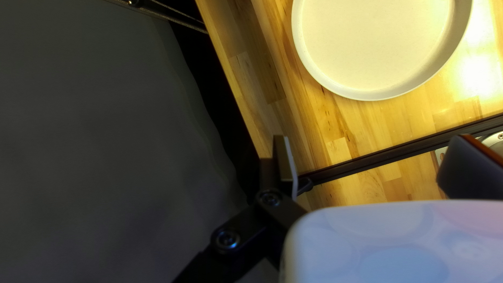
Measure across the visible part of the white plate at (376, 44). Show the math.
Physical span ≈ 22.5 cm
Edges: (296, 50), (454, 50)
Apparent span = 454 - 296 = 158 px
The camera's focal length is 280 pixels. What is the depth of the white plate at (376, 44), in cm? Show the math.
Depth = focal length · physical span / apparent span = 280 · 22.5 / 158 = 39.9 cm
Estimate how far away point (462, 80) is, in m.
0.433
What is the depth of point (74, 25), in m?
0.402
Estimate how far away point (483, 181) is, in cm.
12.2
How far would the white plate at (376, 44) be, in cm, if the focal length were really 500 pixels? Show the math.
Depth = focal length · physical span / apparent span = 500 · 22.5 / 158 = 71.2 cm
